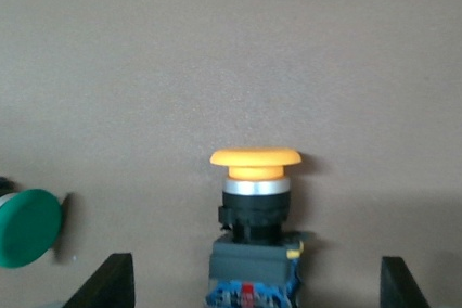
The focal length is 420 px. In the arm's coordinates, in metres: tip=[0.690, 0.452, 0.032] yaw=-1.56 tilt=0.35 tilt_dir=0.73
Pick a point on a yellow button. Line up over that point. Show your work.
Yellow button: at (254, 229)
Where the gripper would land: (262, 264)
Error right in the picture ≈ -0.005 m
Error up in the picture ≈ 0.013 m
Picture right, in the arm's axes = (cos(yaw), sin(yaw)) = (cos(-1.56), sin(-1.56)) = (0.011, -1.000)
Picture up, in the arm's axes = (-sin(yaw), cos(yaw)) = (1.000, 0.011)
Move = error right × picture right + error up × picture up = -0.005 × (0.011, -1.000) + 0.013 × (1.000, 0.011) = (0.013, 0.005) m
New position = tip + move = (0.690, 0.452) + (0.013, 0.005) = (0.703, 0.457) m
Length of the move = √(0.013² + 0.005²) = 0.014 m
Lined up already (within 0.02 m)? 0.014 < 0.02, so yes
